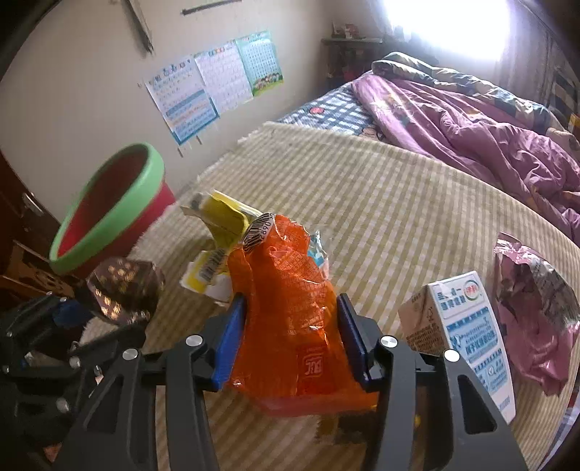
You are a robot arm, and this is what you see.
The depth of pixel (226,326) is 8.6 cm.
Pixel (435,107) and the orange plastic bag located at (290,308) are 120.2 cm apart.
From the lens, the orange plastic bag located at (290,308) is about 10.1 cm away.
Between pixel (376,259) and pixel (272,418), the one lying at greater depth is pixel (376,259).
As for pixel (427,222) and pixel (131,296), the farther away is pixel (427,222).
